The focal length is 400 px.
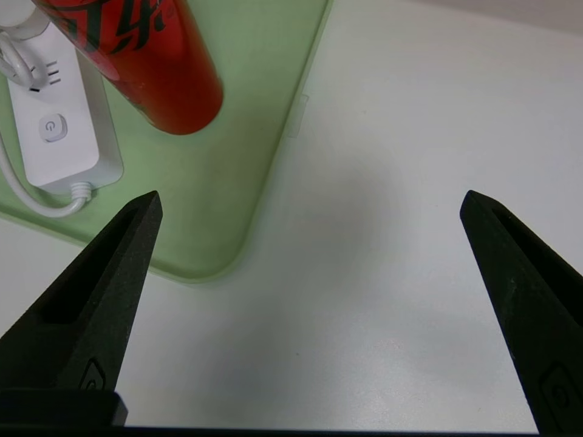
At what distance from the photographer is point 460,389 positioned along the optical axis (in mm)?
224

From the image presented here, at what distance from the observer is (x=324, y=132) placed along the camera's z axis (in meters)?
0.26

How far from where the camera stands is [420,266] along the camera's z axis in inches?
9.35

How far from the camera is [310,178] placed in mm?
251

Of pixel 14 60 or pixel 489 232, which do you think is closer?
pixel 489 232

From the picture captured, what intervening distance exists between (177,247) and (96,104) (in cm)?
10.5

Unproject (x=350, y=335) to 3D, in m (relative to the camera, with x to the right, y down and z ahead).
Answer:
(0.035, 0.069, 0.233)

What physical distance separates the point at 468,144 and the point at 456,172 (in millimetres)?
19

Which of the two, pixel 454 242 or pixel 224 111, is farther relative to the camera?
pixel 224 111

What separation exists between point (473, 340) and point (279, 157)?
15.9cm

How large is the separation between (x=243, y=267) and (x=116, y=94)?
0.494 feet

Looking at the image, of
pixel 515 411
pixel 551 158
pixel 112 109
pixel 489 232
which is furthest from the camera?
pixel 112 109

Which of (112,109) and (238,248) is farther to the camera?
(112,109)

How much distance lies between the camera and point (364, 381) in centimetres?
22.8

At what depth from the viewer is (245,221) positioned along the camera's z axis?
24.7cm

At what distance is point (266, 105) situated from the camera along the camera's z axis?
0.26m

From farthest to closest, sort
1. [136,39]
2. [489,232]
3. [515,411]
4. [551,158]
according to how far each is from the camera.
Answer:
1. [551,158]
2. [515,411]
3. [136,39]
4. [489,232]

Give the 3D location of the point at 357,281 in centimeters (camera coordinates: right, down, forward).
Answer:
(3.9, 3.8, 23.8)

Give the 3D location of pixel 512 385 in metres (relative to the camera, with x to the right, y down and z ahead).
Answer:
(0.123, 0.094, 0.223)

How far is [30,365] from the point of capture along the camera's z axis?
0.203 ft

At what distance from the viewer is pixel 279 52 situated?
0.870 feet

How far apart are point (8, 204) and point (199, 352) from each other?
0.544ft

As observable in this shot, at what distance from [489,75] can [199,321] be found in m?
0.24
